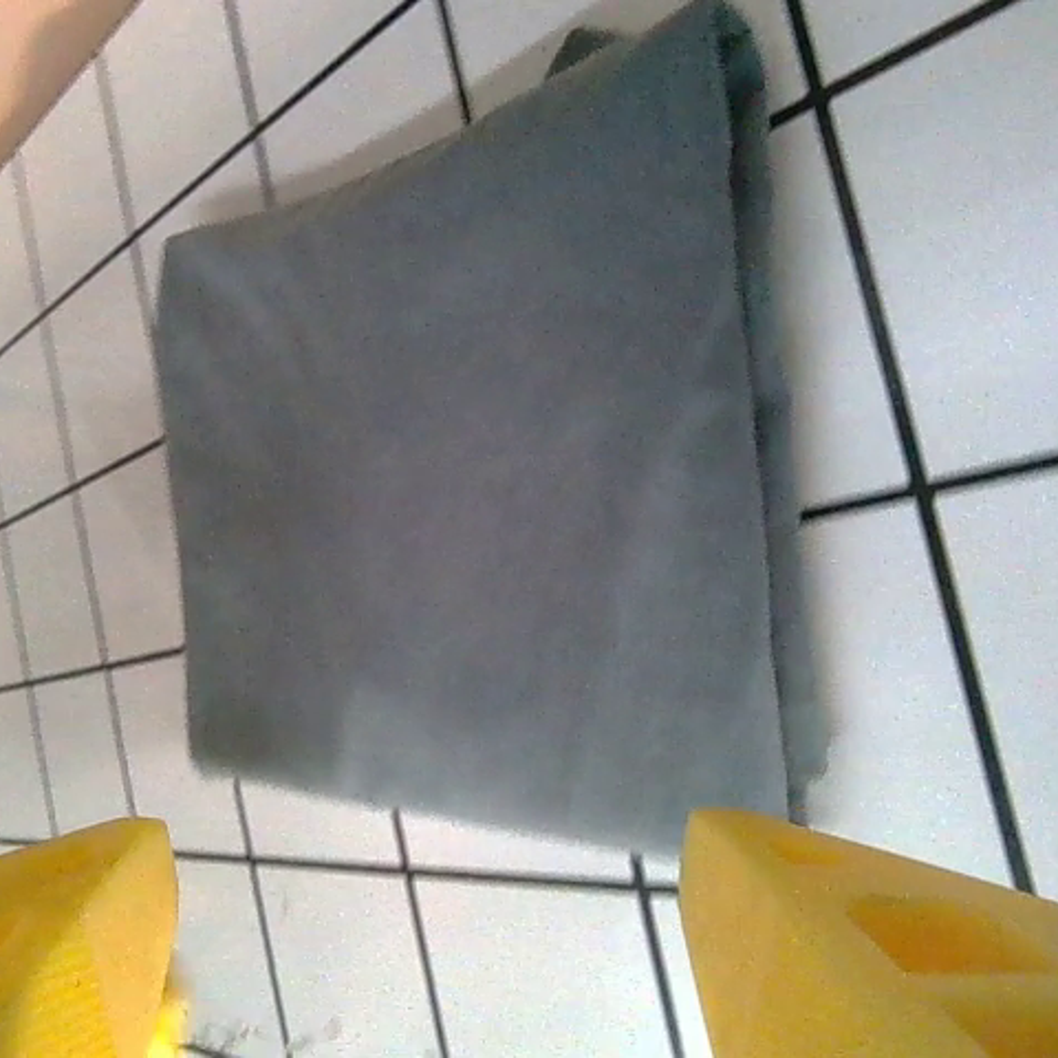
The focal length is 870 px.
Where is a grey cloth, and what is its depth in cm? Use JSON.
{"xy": [474, 386], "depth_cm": 24.8}
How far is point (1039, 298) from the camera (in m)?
0.187
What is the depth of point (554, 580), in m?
0.237
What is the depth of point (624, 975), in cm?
27.0
